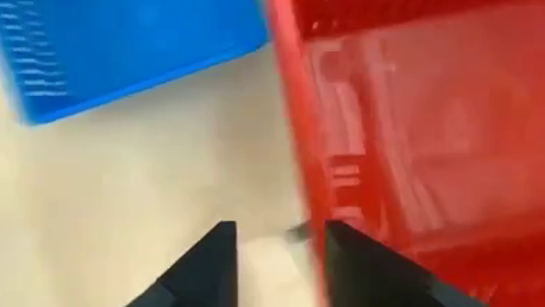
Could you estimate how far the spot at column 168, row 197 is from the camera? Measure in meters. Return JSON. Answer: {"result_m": 0.329}
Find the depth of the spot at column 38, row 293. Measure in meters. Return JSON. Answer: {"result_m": 0.320}
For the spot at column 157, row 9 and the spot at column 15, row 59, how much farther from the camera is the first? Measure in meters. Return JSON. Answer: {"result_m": 0.064}
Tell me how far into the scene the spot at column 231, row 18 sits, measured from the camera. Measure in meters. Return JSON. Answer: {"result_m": 0.327}
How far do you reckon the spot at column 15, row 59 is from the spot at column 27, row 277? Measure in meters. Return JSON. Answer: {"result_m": 0.162}
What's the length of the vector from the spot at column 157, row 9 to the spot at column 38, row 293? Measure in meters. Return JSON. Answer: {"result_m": 0.227}
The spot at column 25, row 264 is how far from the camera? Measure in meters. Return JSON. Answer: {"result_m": 0.318}
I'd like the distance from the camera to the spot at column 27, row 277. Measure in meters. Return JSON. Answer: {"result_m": 0.318}
